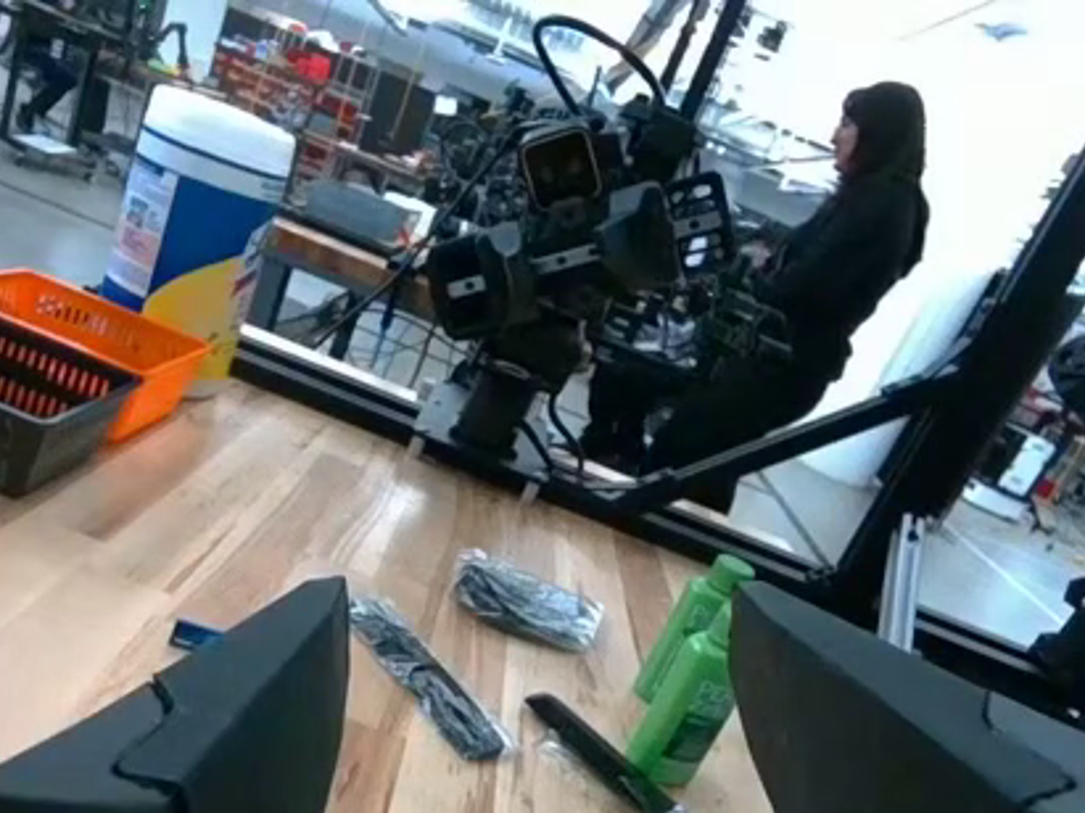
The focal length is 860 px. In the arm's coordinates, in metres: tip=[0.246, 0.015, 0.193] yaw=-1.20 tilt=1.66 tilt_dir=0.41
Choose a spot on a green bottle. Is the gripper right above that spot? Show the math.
Green bottle: pixel (711, 589)
Spot straight below the gripper: below the image
Gap right in the image: about 0.160 m
Gap up in the image: about 0.334 m
Image right, in the arm's axes = (cos(yaw), sin(yaw)) = (cos(-1.20), sin(-1.20)) = (0.362, -0.932)
Image up, in the arm's axes = (-sin(yaw), cos(yaw)) = (0.932, 0.362)
Move = gap right * image right + gap up * image up = 0.160 * (0.362, -0.932) + 0.334 * (0.932, 0.362) = (0.369, -0.028) m
Goal = tip + move = (0.246, 0.015) + (0.369, -0.028) = (0.615, -0.013) m
Distance to move = sqrt(0.369^2 + (-0.028)^2) = 0.370 m
Lined up (within 0.02 m)? 0.370 >= 0.02, so no
